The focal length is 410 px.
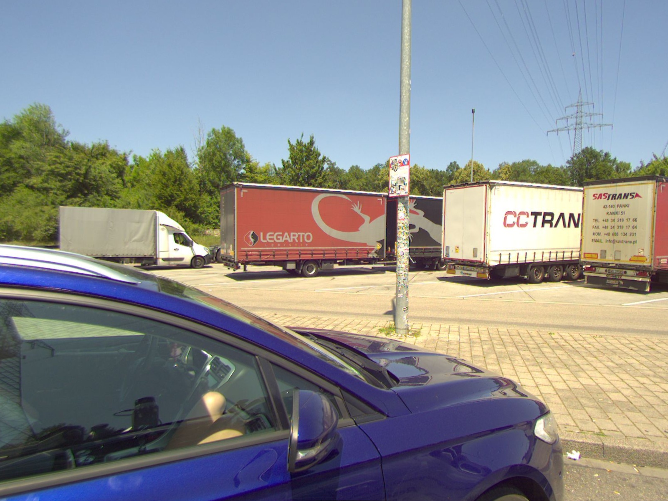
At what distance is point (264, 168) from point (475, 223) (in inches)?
1299

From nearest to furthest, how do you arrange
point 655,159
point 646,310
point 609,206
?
1. point 646,310
2. point 609,206
3. point 655,159

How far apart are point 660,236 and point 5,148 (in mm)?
55366

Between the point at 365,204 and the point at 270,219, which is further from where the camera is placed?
the point at 365,204

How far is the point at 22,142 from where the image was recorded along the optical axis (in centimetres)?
4116

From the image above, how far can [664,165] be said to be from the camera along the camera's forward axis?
36.5 meters

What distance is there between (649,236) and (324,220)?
12.7m

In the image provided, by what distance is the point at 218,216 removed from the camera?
64.1ft

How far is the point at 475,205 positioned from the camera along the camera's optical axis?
52.3 feet

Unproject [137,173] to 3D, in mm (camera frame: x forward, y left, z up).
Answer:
(42783, 20032, 7579)

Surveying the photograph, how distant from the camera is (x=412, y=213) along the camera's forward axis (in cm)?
2191

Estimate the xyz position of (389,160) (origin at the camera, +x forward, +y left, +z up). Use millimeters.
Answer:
(6619, -896, 1387)

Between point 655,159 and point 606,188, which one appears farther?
point 655,159

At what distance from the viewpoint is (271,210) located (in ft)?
59.7

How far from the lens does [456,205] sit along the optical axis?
16876mm

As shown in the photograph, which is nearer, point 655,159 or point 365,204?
point 365,204

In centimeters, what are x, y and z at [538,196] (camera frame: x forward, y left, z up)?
(1705, -862, 220)

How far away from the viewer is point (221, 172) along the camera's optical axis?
134ft

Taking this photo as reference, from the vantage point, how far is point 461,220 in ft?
54.7

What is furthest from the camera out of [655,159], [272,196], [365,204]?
[655,159]

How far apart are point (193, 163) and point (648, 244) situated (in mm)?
41680

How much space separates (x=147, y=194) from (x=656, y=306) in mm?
37504

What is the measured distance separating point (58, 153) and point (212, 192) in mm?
13295
